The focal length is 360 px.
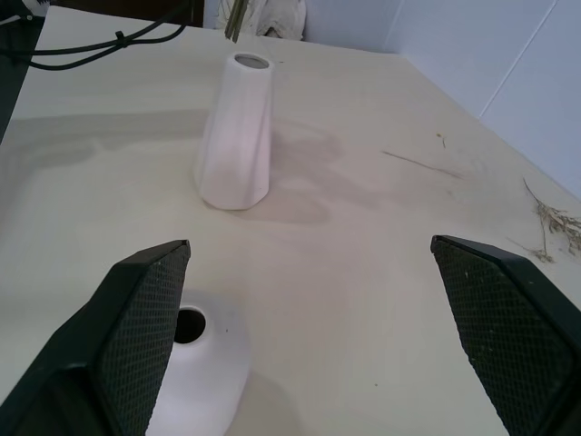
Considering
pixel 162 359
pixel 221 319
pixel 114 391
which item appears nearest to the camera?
pixel 114 391

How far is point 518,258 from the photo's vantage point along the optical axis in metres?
0.076

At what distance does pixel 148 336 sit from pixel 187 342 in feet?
0.342

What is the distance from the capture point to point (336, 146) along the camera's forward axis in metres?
0.508

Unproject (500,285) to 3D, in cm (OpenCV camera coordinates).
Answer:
(4.4, 1.4, 7.2)

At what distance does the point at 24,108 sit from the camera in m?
0.413

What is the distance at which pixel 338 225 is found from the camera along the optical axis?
0.389 m

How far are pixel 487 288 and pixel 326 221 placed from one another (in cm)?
31.5

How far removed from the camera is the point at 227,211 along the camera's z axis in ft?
1.210

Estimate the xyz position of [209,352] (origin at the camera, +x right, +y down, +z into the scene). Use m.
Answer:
(-0.035, 0.063, 0.166)

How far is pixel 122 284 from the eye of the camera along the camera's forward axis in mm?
69

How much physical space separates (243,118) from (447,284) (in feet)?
0.845

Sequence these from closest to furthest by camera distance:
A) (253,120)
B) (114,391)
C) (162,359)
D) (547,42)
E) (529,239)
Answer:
(114,391)
(162,359)
(253,120)
(529,239)
(547,42)

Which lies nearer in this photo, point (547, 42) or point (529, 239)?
point (529, 239)

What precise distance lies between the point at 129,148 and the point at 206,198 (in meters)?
0.121

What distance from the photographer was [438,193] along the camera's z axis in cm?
48.6

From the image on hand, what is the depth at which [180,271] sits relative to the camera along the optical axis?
98 mm

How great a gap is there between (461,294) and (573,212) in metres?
0.601

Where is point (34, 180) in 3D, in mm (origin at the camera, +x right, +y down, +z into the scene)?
(-241, -35, 342)

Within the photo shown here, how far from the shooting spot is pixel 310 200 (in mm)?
408

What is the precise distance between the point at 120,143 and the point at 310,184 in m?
0.224

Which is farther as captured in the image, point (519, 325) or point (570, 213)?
point (570, 213)

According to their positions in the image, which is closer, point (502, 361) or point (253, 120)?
point (502, 361)
